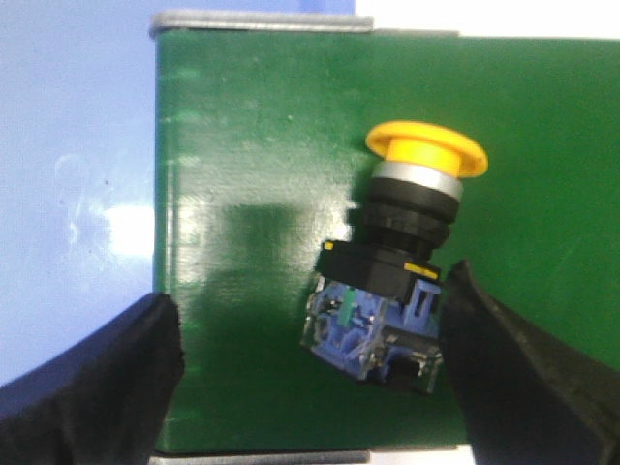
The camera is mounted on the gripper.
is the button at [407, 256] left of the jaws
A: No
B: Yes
A
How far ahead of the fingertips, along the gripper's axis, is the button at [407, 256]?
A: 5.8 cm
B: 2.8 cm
B
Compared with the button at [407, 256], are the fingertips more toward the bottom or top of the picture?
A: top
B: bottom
B
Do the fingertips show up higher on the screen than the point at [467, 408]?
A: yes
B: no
A
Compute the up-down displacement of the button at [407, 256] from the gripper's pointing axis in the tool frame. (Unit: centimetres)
1.1 cm up
